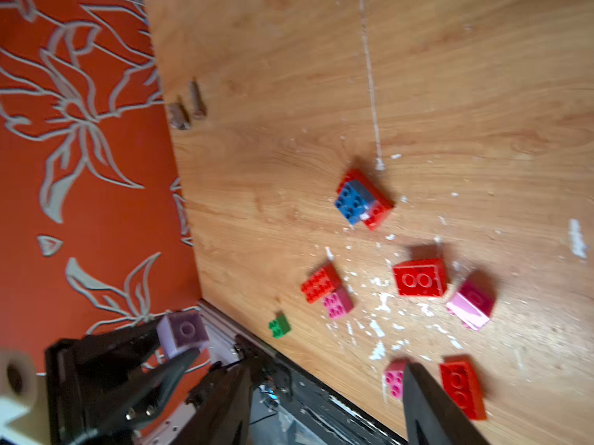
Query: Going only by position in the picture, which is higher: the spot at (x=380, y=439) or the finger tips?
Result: In the picture, the finger tips appear higher than the spot at (x=380, y=439).
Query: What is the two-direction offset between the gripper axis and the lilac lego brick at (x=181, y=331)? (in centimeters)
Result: Move 13.1cm to the left and 9.5cm down.
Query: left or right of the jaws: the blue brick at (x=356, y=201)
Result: I'm going with right.
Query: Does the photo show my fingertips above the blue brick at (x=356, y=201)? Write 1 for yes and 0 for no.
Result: 0.
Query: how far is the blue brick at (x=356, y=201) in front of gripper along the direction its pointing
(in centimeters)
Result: I'd say 19.5cm.
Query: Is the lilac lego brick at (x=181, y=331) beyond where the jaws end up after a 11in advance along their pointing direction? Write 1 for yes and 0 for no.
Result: 0
